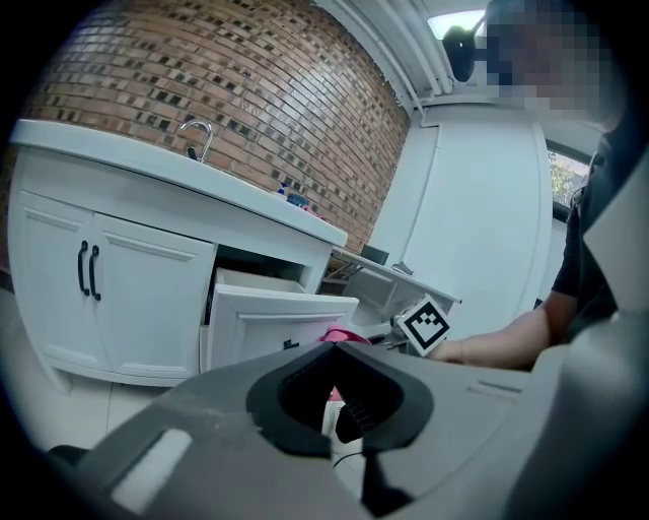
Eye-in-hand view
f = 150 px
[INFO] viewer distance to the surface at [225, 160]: 56.2cm
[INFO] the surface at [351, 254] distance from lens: 79.1cm
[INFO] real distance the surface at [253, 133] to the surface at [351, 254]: 80.1cm
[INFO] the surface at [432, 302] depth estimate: 19.7cm
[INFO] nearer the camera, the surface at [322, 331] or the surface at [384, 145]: The surface at [322, 331]
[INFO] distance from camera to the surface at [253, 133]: 58.0cm
